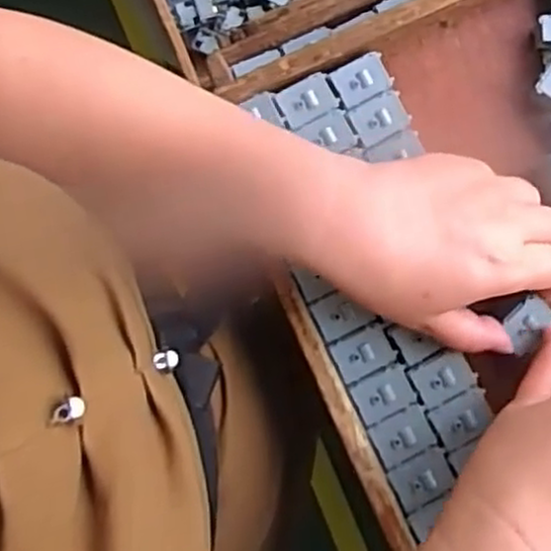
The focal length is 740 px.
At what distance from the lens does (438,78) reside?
1.369 ft

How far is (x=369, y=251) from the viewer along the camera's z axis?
1.069 ft

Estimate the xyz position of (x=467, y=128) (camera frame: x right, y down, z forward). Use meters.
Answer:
(0.112, -0.085, 0.414)

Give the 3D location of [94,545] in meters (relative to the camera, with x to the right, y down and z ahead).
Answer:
(-0.058, 0.088, 0.285)

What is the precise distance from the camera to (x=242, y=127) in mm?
351

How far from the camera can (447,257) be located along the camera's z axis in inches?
12.84

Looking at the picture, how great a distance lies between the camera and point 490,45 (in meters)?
0.413

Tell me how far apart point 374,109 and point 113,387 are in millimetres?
199

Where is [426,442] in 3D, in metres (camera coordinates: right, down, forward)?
(0.078, 0.082, 0.388)

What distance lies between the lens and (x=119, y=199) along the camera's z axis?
1.159 ft

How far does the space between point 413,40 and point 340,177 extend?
133mm

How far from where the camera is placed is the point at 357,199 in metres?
0.333

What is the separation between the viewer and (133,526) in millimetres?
306

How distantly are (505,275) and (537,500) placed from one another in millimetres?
93

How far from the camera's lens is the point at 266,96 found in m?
0.405

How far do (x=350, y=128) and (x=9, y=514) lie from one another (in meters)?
0.240
